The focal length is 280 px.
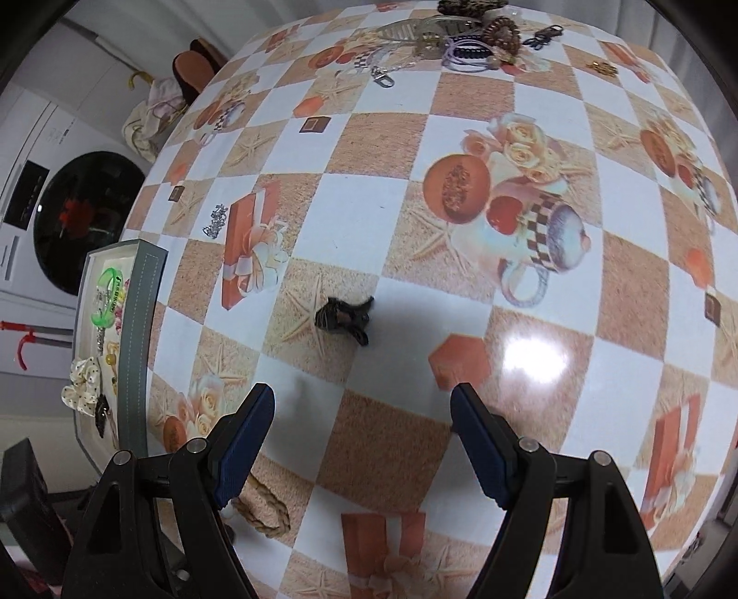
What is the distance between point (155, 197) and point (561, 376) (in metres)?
0.44

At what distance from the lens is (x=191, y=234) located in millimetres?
226

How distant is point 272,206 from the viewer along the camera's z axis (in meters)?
0.20

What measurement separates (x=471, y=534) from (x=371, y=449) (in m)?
0.08

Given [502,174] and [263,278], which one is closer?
[502,174]

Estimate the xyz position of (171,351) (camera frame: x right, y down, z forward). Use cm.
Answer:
(-17.1, 3.3, 21.2)

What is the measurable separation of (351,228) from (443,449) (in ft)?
0.46

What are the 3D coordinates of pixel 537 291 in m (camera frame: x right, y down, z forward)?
(0.094, -0.012, 0.131)

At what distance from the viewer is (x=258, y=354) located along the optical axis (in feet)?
0.59

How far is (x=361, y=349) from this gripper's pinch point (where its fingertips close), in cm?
3.3

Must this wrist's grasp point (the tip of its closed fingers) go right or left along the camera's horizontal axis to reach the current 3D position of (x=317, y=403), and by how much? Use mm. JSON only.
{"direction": "left", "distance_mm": 27}

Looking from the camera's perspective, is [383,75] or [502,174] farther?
[383,75]

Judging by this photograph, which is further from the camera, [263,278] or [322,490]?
[263,278]

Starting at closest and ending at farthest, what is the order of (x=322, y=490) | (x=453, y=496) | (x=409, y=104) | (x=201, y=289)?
(x=453, y=496), (x=322, y=490), (x=409, y=104), (x=201, y=289)

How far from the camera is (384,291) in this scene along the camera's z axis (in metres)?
0.16

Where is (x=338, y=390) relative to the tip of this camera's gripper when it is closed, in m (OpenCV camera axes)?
(-0.014, 0.007, 0.029)

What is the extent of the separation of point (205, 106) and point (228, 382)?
15.27 inches

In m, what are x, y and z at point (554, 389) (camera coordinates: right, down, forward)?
(0.101, 0.039, 0.120)

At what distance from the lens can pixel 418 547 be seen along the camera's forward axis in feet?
0.41

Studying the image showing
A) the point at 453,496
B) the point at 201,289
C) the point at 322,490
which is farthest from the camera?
the point at 201,289

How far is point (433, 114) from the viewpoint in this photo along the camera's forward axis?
0.551 feet

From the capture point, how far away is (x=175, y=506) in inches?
1.77

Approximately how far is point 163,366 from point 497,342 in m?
0.27

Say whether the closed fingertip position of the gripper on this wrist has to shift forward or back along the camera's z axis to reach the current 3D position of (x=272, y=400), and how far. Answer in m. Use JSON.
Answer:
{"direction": "back", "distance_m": 0.023}

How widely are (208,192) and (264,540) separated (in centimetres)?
31.1

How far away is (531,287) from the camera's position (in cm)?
13.3

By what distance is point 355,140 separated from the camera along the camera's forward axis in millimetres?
184
